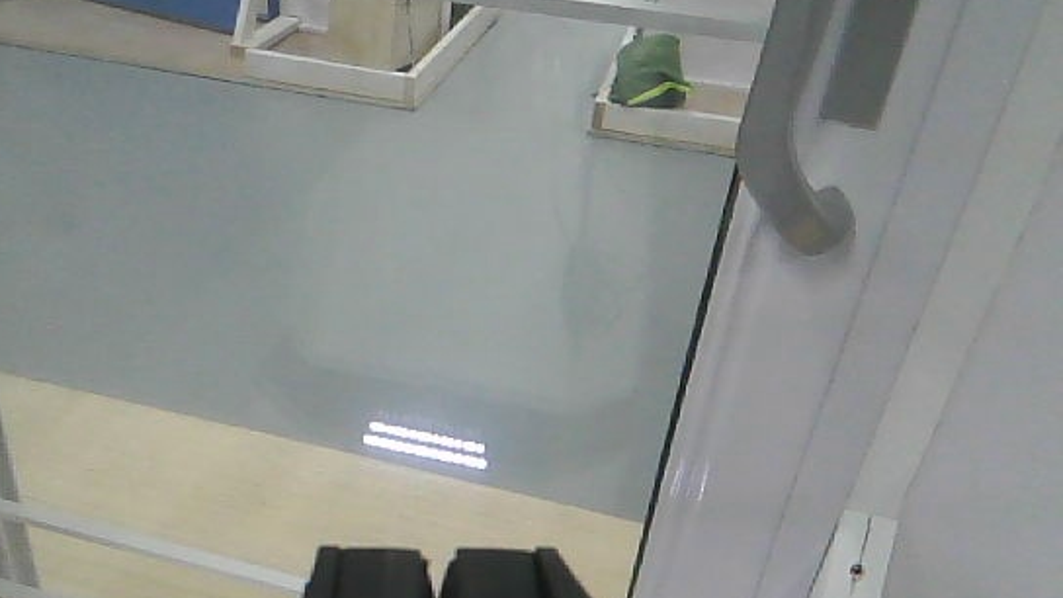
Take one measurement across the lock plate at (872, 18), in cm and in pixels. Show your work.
Physical span ≈ 2.7 cm
Edges: (850, 11), (908, 30)
Span in pixels = √((908 - 850)² + (30 - 11)²) = 61 px
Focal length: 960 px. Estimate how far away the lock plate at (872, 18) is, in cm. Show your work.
Depth = focal length × physical span / span in pixels = 960 × 2.7 / 61 = 42.5 cm
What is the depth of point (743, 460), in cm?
58.6
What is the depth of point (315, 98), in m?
0.56
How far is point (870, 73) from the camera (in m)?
0.45
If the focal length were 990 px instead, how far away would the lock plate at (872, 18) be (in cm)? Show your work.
Depth = focal length × physical span / span in pixels = 990 × 2.7 / 61 = 43.8 cm
